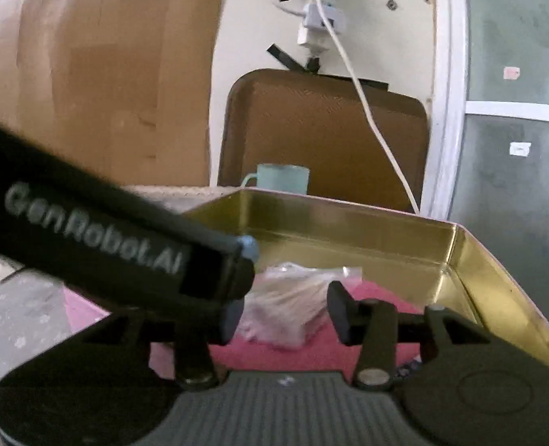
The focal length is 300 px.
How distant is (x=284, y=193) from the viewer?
0.39 meters

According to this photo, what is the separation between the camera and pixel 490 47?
0.32 m

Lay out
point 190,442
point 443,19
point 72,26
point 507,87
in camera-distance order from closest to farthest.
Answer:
point 190,442, point 507,87, point 72,26, point 443,19

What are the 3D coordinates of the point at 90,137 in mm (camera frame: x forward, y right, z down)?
(436, -320, -146)

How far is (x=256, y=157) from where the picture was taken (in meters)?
0.46

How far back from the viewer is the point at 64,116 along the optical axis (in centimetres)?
41.2

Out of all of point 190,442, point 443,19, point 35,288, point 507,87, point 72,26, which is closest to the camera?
point 190,442

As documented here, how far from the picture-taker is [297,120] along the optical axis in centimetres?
44.5

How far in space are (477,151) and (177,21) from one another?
0.53 meters

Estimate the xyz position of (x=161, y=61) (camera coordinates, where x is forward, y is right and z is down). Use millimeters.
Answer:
(409, -185, -259)

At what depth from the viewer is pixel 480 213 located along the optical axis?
1.279 feet

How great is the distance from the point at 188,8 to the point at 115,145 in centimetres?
26.1

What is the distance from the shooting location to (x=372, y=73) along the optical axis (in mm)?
459

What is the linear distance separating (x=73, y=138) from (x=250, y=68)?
0.33 m

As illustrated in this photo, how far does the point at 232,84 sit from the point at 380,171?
0.934 ft

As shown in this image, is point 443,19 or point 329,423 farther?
point 443,19

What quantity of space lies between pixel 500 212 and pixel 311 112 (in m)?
0.33

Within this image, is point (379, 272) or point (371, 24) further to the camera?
point (371, 24)

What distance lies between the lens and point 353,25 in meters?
0.43

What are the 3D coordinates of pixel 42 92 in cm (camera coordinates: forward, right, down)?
(38.6, -42.7, -23.3)

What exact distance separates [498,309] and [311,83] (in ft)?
1.32

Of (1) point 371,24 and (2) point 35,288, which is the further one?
(1) point 371,24

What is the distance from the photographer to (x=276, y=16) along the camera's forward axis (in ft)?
1.35
